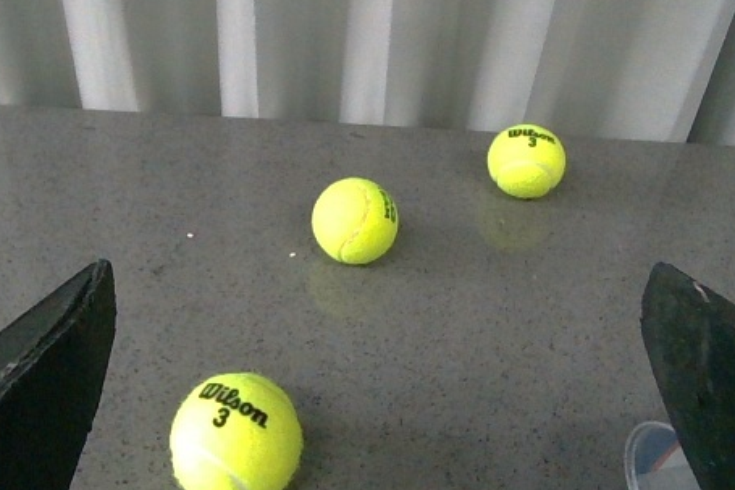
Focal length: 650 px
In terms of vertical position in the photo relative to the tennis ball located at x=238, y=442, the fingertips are further up.
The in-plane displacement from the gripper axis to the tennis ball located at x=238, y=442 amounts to 4.5 cm left and 20.7 cm down.
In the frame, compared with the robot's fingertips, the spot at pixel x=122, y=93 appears higher.
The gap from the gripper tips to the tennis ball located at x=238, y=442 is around 24.5 cm.
